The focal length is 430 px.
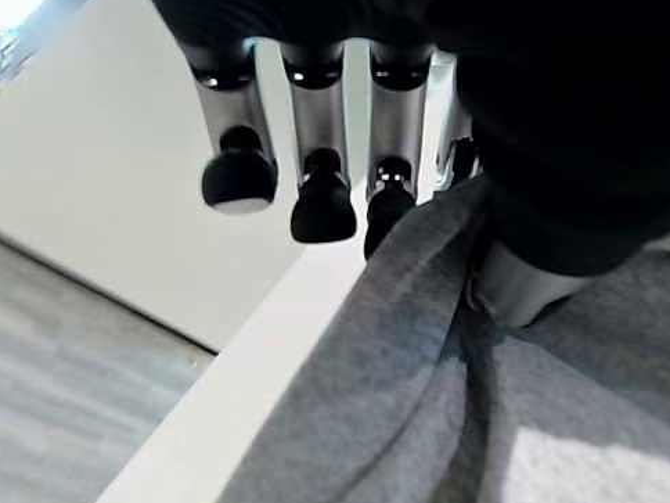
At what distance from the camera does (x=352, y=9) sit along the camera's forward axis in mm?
73

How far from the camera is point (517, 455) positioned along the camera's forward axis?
6.7 centimetres

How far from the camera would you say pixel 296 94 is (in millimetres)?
126

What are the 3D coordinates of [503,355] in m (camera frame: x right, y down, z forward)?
(0.031, 0.020, 0.078)

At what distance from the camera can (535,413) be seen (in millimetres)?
71

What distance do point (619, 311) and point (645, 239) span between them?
0.031 metres

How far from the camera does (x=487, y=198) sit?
0.247ft

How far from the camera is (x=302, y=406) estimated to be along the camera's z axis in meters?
0.065

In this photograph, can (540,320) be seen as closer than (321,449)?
No

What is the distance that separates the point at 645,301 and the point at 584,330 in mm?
12

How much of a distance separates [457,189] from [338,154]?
0.065 meters

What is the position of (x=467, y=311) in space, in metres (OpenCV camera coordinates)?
(0.027, 0.012, 0.084)

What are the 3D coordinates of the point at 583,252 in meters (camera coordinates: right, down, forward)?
(0.036, 0.000, 0.059)

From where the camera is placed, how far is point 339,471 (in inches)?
2.39

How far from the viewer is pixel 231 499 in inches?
2.37

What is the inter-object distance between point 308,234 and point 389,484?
0.076 meters

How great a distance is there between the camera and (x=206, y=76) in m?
0.108

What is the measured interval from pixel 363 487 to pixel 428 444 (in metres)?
0.013
